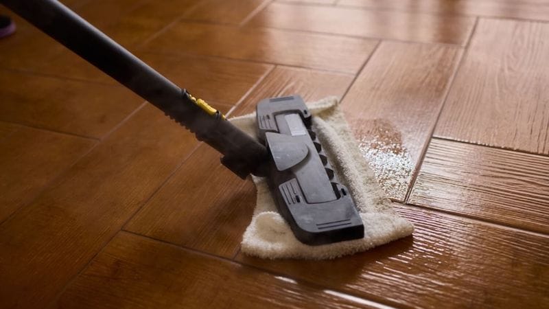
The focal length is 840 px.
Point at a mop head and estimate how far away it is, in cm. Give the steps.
Location: (348, 173)
Edges: (263, 257), (362, 156)
Span in the image = √((362 - 263)² + (257 - 156)²) = 141 px
Physical span ≈ 20.0 cm
Depth = focal length × physical span / span in the image = 840 × 20.0 / 141 = 119.1 cm
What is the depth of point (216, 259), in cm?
115.6
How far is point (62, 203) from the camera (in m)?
1.282
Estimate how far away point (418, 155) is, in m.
1.296
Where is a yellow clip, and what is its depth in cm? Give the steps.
Location: (206, 107)
Edges: (189, 95), (224, 119)
Span in the image = √((224 - 189)² + (119 - 95)²) = 42 px
Physical span ≈ 6.0 cm
Depth = focal length × physical span / span in the image = 840 × 6.0 / 42 = 120.0 cm
